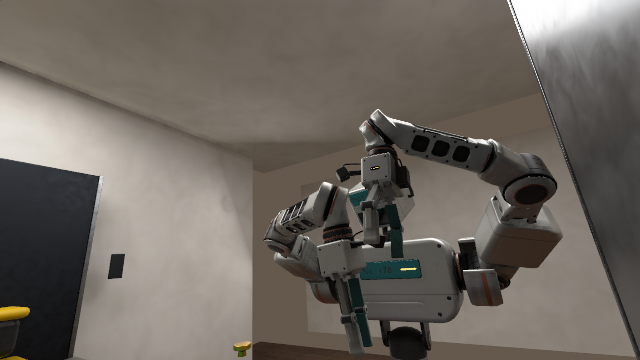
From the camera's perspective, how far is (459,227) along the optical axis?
429.2 cm

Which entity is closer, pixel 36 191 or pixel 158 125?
pixel 36 191

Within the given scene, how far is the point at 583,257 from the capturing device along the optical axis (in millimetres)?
3481

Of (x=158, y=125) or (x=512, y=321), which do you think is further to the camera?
(x=512, y=321)

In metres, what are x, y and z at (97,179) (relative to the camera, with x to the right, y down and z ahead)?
(-1.894, -0.004, 2.268)

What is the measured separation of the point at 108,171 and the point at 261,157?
2110 mm

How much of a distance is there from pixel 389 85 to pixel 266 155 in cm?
228.0

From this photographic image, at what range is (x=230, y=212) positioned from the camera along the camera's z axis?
146.84 inches

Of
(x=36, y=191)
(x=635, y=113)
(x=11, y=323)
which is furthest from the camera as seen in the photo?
(x=36, y=191)

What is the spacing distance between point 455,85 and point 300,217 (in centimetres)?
289.0

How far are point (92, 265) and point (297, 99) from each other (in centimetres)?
243.3

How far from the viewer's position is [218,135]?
3.530m

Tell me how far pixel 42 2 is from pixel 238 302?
337.4 cm

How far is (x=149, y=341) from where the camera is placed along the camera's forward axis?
8.410 ft

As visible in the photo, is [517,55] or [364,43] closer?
[364,43]

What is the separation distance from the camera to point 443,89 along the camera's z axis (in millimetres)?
2892

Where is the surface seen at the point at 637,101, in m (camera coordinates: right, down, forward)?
(0.347, -0.086, 0.291)

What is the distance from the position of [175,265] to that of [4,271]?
1.327 meters

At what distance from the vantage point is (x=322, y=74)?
2519mm

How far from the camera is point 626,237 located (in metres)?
0.382

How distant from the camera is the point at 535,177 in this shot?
0.541 m

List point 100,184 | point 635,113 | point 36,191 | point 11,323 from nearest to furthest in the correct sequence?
point 635,113 → point 11,323 → point 36,191 → point 100,184

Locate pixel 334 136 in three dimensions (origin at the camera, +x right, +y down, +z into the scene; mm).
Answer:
(207, -621, 3806)
